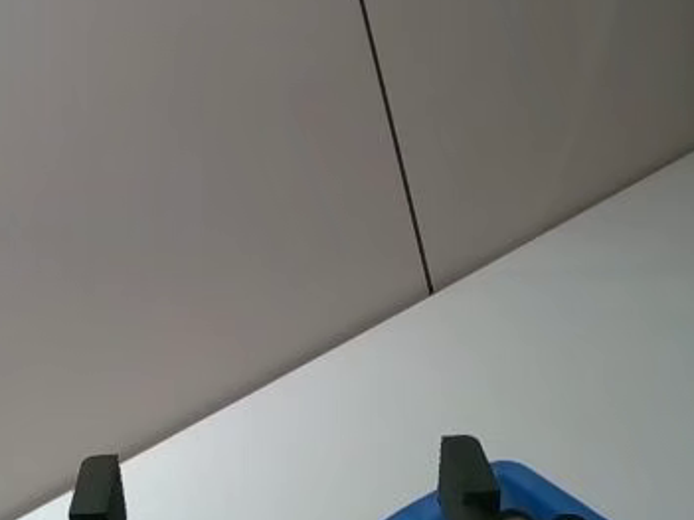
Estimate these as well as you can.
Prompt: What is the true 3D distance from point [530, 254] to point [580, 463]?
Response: 0.277 metres

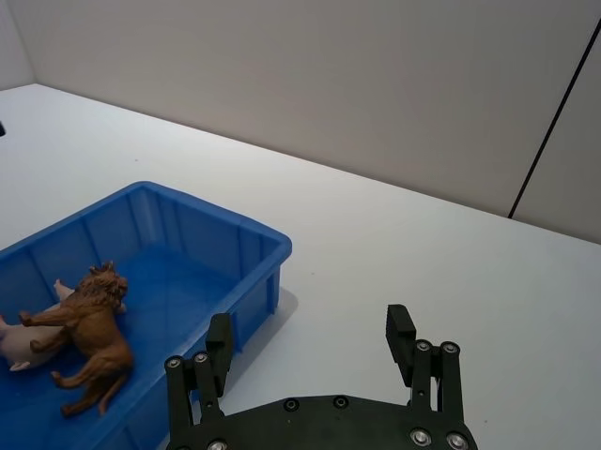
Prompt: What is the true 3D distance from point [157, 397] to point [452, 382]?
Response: 0.164 metres

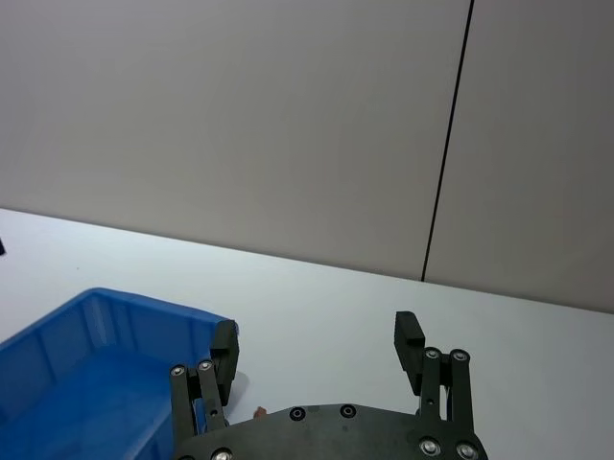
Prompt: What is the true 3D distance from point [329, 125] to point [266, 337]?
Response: 0.298 metres

